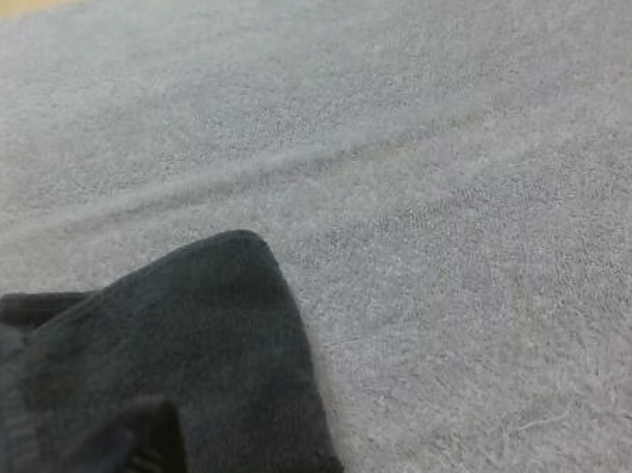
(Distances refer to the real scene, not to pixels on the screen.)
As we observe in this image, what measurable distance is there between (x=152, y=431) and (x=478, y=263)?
0.950ft

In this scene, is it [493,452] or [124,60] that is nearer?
[493,452]

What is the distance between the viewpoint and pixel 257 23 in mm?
522

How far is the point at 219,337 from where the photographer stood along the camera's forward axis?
334 mm

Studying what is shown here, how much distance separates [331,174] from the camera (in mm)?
420

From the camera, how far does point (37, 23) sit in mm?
557

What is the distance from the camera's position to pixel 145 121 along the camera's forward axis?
1.540 ft

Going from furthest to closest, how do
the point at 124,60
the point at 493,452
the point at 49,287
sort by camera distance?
the point at 124,60
the point at 49,287
the point at 493,452

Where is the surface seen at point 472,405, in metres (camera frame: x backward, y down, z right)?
(-0.319, 0.064, 0.059)

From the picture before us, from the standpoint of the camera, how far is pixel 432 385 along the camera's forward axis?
1.074ft

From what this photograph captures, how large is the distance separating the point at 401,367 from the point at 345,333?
0.029m

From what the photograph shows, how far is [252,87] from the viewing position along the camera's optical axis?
0.477 metres

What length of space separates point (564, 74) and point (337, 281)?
184 millimetres

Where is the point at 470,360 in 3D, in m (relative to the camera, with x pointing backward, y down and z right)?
(-0.333, 0.049, 0.061)

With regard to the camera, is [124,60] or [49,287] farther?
[124,60]

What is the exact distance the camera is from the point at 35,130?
47.7 cm

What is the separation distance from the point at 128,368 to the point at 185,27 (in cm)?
26.5
